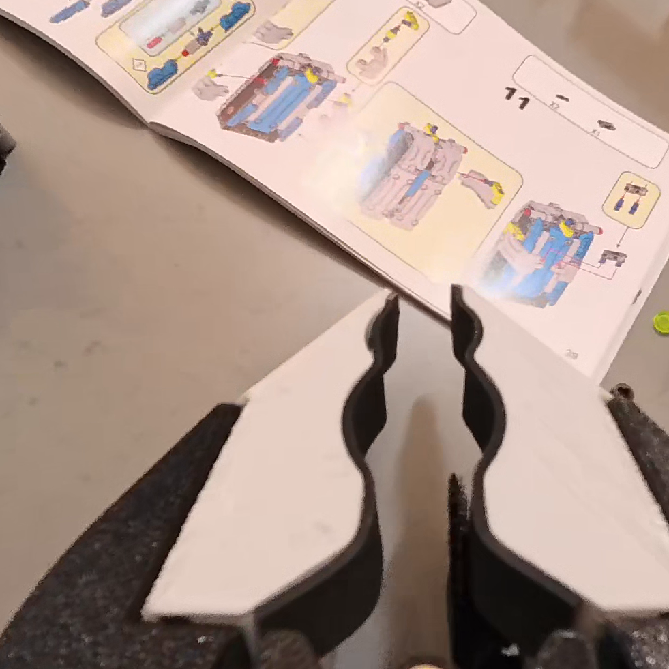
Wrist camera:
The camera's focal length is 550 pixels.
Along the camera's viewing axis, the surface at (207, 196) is 21cm out.
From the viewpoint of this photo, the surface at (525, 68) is 22cm away.
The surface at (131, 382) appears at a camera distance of 18cm.
